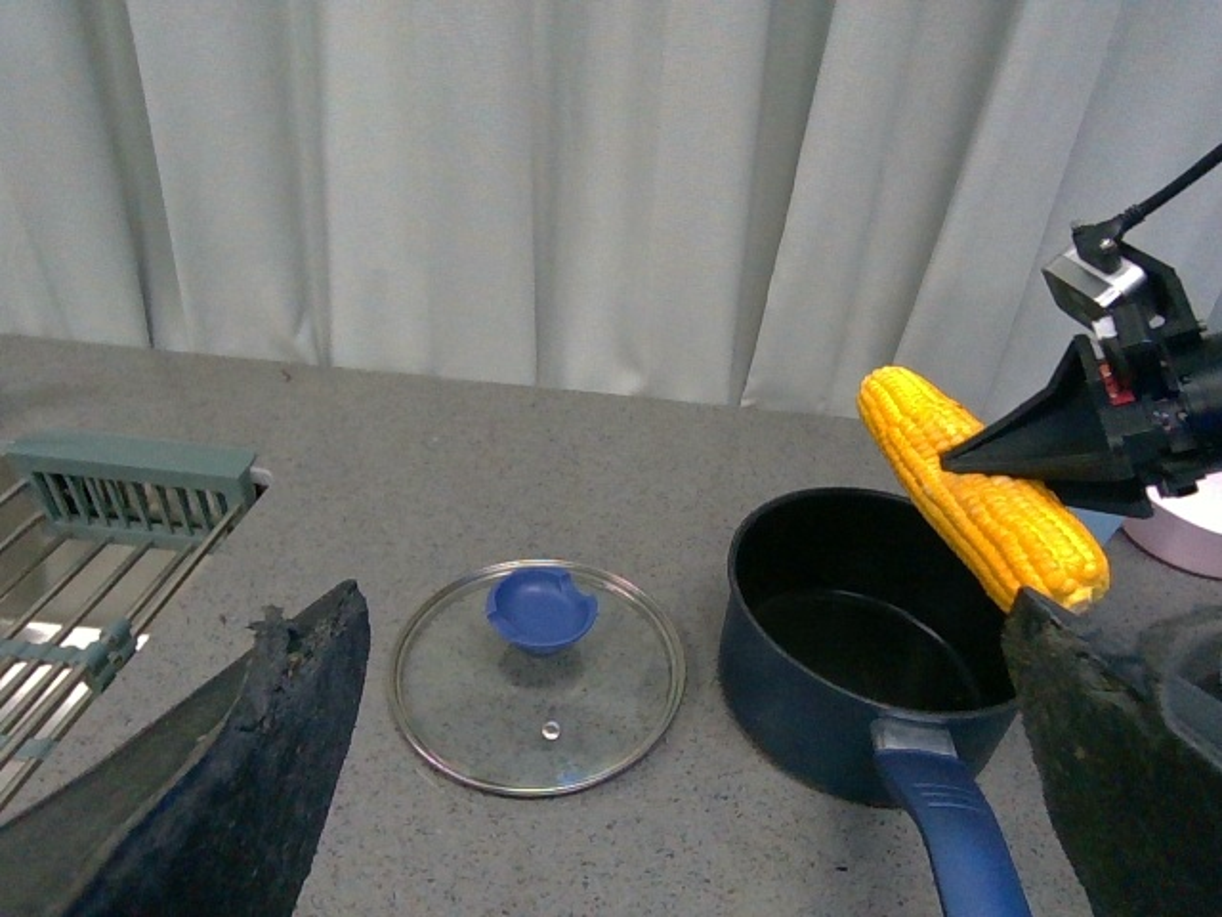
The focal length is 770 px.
- Which is safer from a crop that removes the bottom part of the photo, the lid located at (520, 715) or the corn located at (1007, 526)?
= the corn
- Moving the pot located at (863, 663) which way, right or left, would make it less off-centre in the picture?
= left
- If you stood facing the lens, would the corn located at (1007, 526) be on your right compared to the lid located at (520, 715)?
= no
- From which side should air be blown at the corn located at (1007, 526) to move it toward the photo's middle, left or right?
= right
